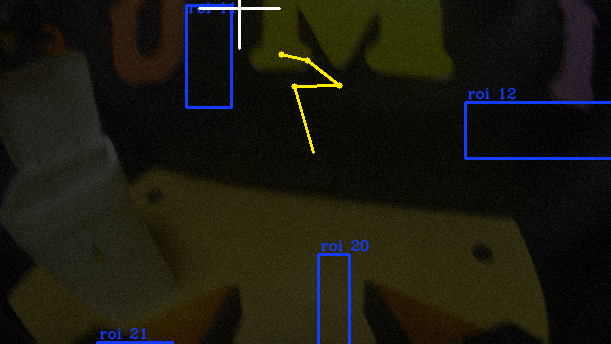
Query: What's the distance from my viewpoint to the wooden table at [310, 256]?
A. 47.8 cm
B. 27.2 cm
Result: A
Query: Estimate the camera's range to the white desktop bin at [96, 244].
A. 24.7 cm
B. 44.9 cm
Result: A
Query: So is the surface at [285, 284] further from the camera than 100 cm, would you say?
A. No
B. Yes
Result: A
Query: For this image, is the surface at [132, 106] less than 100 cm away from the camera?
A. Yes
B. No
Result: A
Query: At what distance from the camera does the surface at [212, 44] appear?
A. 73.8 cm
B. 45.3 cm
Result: B
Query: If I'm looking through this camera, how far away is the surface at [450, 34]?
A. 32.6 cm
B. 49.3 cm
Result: A
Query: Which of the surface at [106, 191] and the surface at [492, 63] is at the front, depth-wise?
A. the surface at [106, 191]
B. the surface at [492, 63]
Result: A
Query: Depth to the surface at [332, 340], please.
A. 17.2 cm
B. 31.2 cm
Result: B
